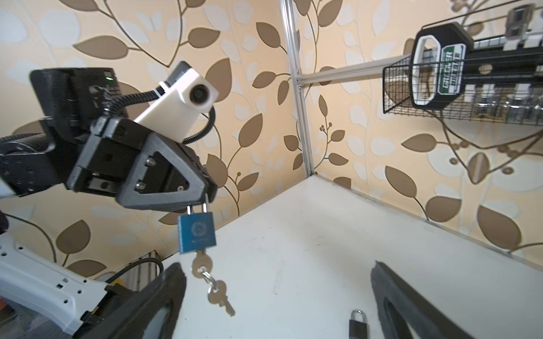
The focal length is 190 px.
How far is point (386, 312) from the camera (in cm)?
8.2
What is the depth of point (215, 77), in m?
0.671
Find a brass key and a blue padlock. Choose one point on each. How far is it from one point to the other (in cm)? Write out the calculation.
Brass key: at (201, 263), depth ≈ 13.3 cm
Blue padlock: at (196, 233), depth ≈ 13.6 cm
Offset in the image plane ≈ 1.9 cm
Depth offset = 13.6 − 13.3 = 0.3 cm
Distance = √(offset in the image plane² + depth offset²) = √(1.9² + 0.3²) = 1.9 cm
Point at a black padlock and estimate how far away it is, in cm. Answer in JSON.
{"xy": [357, 323], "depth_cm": 36.7}
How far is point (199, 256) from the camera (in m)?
0.134
